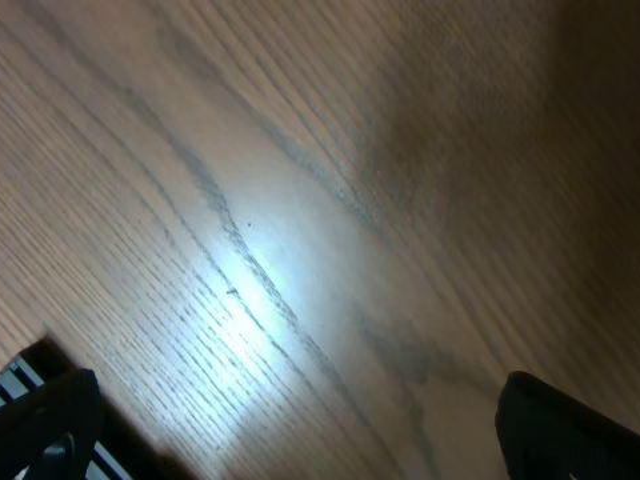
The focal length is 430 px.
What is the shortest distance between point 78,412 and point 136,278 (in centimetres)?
16.9

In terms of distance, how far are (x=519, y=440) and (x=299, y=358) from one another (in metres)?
0.17

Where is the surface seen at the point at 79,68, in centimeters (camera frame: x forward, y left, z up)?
(22.7, 13.1, 9.3)

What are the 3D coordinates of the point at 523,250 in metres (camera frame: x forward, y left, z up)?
(0.221, -0.101, -0.005)

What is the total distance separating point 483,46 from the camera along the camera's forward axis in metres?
0.21

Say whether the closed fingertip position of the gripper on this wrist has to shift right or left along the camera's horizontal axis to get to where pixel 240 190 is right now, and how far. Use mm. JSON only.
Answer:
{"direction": "left", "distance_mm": 36}

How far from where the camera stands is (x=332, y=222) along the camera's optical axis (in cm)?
22.8

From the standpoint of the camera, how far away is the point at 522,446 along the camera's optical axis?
88 mm

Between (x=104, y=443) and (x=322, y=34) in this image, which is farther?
(x=104, y=443)

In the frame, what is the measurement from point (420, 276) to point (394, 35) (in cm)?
12.0

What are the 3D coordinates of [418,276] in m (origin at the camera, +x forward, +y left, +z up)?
(0.229, -0.050, -0.019)

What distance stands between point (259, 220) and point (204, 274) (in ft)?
0.15

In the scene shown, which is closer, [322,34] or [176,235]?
[322,34]

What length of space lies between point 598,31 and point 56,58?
0.887 ft

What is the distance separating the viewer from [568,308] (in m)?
0.22

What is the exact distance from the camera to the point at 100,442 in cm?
25.1

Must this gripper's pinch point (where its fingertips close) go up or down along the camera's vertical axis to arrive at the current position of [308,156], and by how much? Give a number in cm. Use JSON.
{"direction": "up", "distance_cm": 7.7}

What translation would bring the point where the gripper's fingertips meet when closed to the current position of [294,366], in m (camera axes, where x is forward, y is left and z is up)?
(0.150, 0.009, -0.037)

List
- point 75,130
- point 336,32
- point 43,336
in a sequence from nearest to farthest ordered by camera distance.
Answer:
1. point 336,32
2. point 75,130
3. point 43,336

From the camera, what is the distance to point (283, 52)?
215mm

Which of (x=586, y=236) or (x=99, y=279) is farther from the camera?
(x=99, y=279)

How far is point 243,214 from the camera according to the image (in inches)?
9.15

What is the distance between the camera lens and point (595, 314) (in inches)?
8.77

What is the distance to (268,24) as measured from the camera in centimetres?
21.4

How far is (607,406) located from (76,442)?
0.25 meters

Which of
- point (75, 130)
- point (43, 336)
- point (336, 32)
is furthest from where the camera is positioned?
point (43, 336)

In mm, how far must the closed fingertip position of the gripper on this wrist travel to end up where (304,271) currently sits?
141
